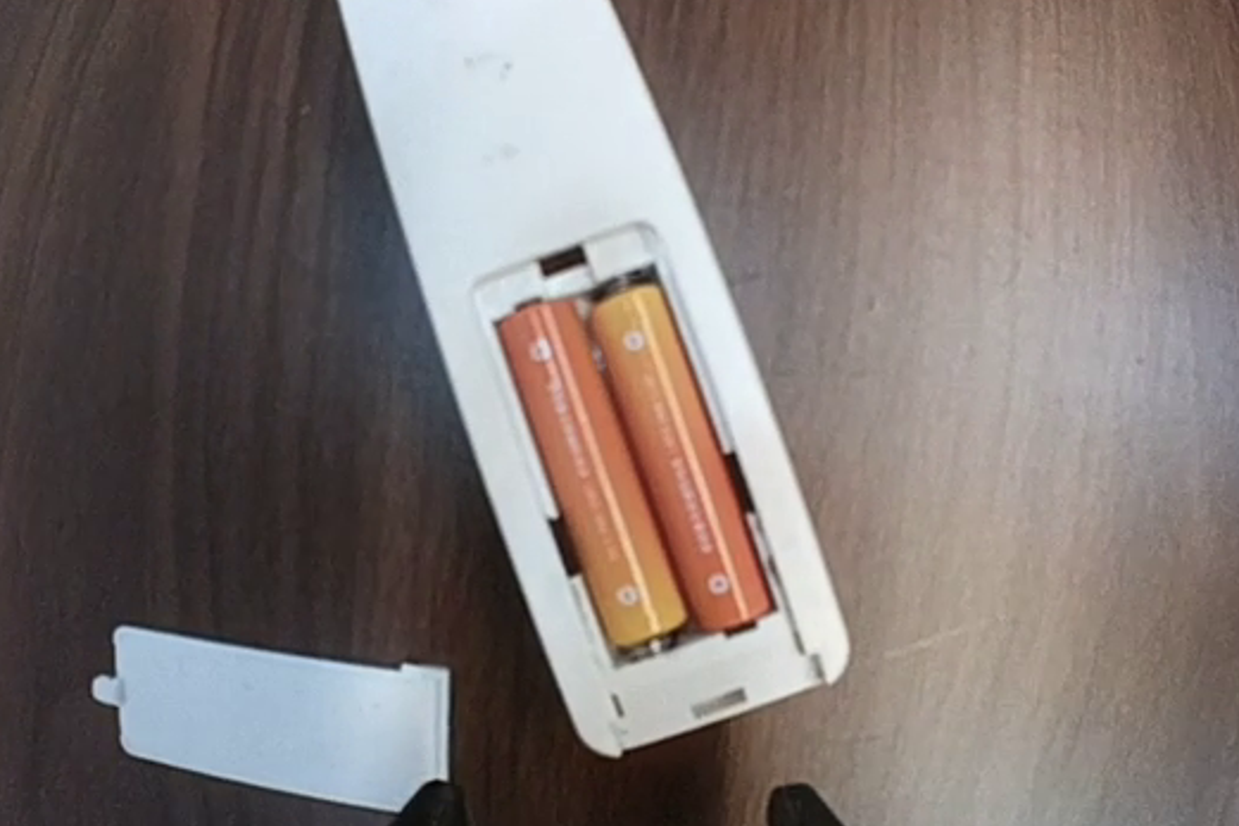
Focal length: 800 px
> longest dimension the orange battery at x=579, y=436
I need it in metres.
0.043
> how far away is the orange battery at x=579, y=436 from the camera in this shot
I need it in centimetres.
9.5
